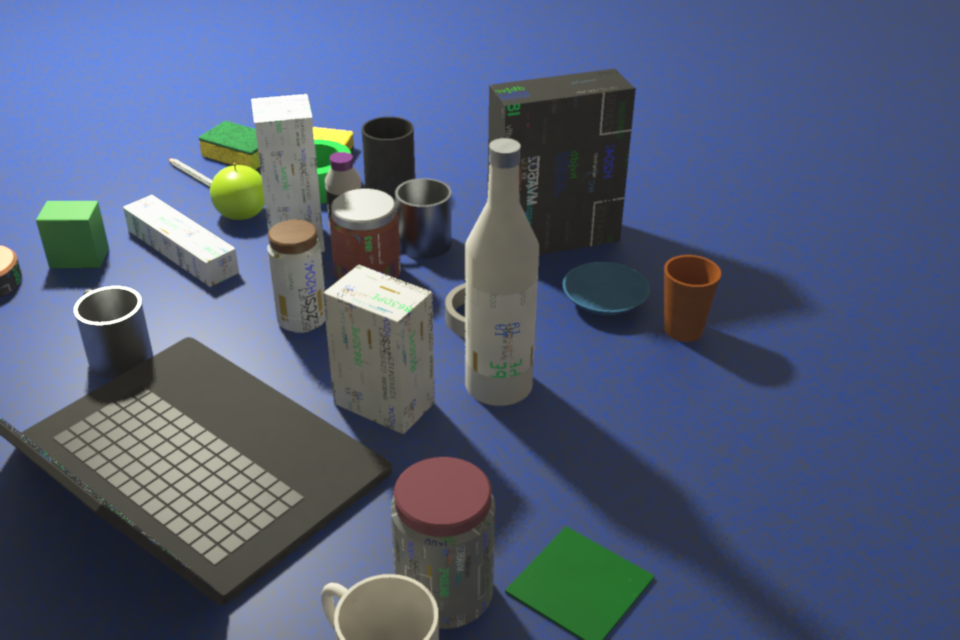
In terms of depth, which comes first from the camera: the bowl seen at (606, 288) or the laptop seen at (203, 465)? The laptop.
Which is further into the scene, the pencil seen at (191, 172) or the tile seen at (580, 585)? The pencil.
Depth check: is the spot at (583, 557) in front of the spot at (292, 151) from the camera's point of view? Yes.
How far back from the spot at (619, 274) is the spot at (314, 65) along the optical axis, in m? Approximately 0.54 m.
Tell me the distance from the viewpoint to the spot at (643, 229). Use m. Approximately 1.49 m.
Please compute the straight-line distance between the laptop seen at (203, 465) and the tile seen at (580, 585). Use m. Approximately 0.40 m.
